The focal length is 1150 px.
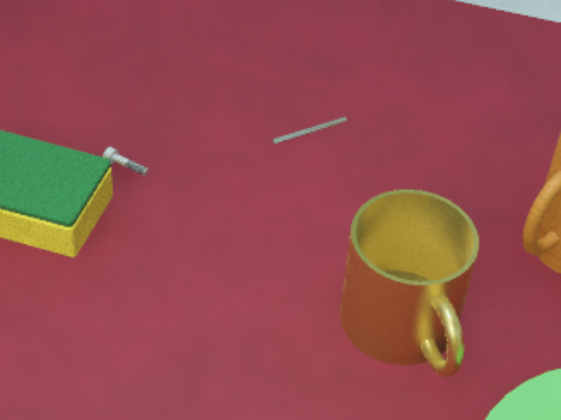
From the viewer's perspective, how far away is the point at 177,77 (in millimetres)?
924

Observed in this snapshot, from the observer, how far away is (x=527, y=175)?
868mm

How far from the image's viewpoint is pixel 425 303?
0.69m

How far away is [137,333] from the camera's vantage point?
74.9cm

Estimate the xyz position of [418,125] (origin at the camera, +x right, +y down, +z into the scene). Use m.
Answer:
(0.108, -0.067, 0.900)

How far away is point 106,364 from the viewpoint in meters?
0.73

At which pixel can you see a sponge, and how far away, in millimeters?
(24, 190), 781 millimeters

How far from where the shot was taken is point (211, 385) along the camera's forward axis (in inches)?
28.51

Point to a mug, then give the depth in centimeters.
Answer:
[418, 253], 77.4 centimeters

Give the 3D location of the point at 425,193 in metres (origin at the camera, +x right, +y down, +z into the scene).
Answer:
(0.093, -0.010, 0.734)

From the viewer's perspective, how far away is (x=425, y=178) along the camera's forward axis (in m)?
0.86

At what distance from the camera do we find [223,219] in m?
0.82
